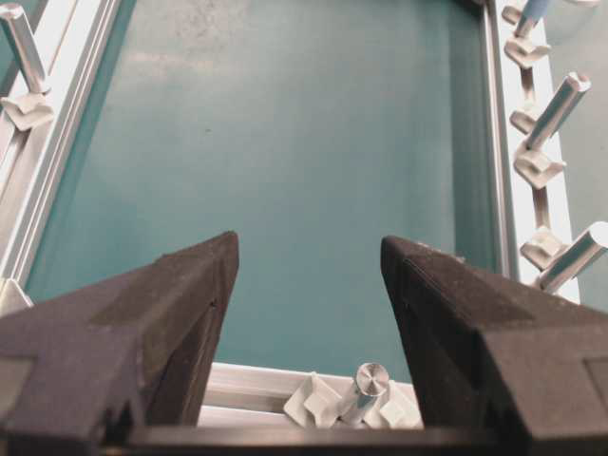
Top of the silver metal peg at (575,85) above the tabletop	3 inches.
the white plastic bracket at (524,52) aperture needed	1 inch.
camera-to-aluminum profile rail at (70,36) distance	14 inches.
